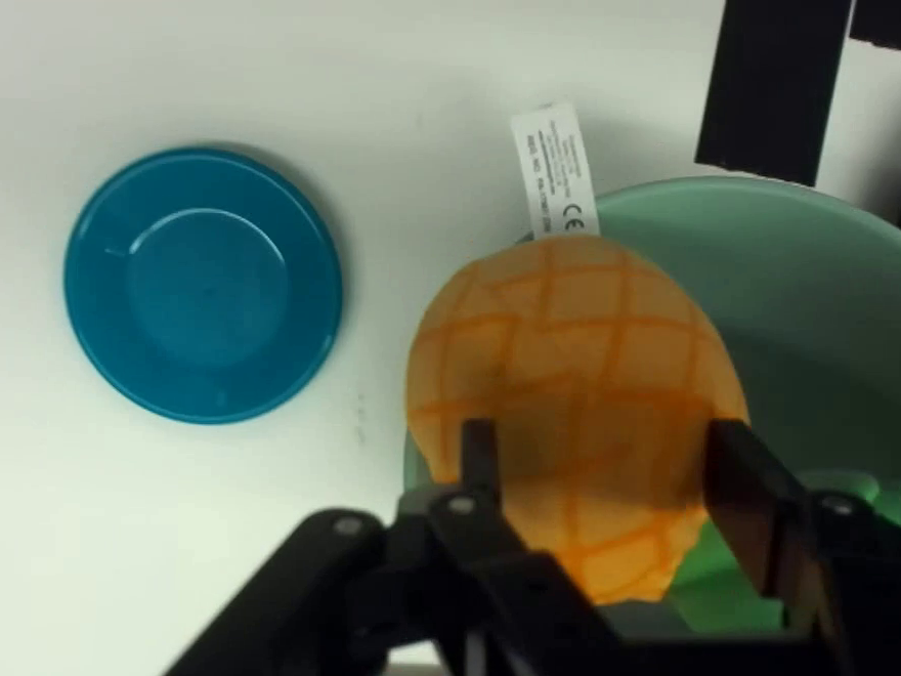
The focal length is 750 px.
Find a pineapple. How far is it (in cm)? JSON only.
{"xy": [580, 338], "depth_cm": 16.8}
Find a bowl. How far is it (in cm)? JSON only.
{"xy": [866, 358], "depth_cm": 25.0}
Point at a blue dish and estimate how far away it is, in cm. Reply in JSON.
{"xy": [207, 287], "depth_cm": 26.9}
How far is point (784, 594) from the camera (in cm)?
13.1
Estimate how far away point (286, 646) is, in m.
0.092
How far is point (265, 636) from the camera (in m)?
0.093
